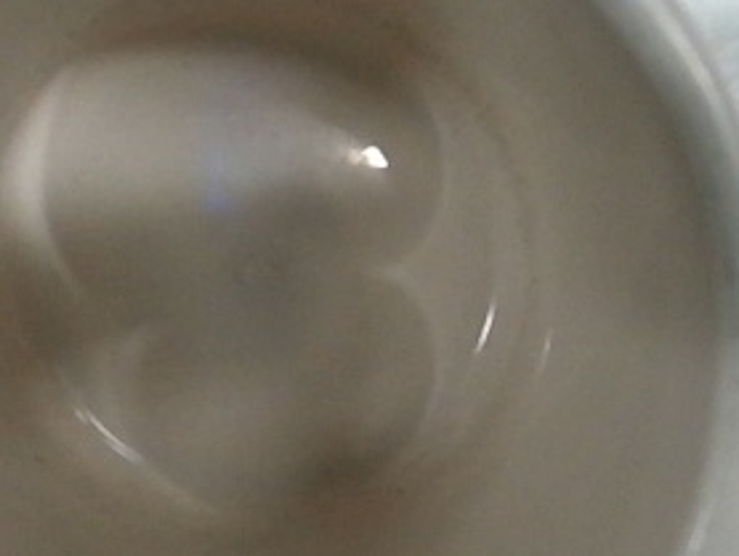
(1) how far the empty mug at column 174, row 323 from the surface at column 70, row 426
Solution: 0.9 inches
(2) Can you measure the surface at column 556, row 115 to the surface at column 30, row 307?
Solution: 3.5 inches
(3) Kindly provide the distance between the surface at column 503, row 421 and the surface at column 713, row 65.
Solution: 4.0 inches
